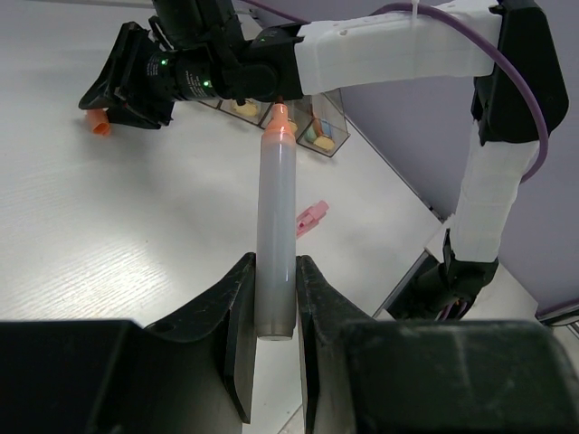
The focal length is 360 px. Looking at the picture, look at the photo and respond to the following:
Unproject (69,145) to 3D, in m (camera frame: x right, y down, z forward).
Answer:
(-0.273, -0.094, 0.429)

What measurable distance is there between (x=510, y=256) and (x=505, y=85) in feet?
1.919

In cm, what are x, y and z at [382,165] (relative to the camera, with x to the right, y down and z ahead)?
(20.0, -12.7, 78.7)

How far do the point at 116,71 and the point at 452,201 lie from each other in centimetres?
70.9

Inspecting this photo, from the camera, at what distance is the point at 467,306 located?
63.7 centimetres

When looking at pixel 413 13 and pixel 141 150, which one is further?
pixel 141 150

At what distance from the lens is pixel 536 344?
34 mm

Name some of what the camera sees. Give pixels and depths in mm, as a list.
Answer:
- marker (276, 208): 127 mm

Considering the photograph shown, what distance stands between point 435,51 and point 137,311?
383mm

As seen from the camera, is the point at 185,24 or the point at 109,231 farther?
the point at 109,231

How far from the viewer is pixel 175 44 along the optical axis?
0.349 m

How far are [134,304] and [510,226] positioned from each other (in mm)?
745

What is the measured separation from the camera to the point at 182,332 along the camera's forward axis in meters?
0.040

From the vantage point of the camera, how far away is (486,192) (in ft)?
1.345

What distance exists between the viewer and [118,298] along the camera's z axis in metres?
0.362

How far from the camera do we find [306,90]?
0.353 meters

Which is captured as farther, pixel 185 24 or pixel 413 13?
pixel 185 24

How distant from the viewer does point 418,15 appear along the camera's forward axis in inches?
12.21
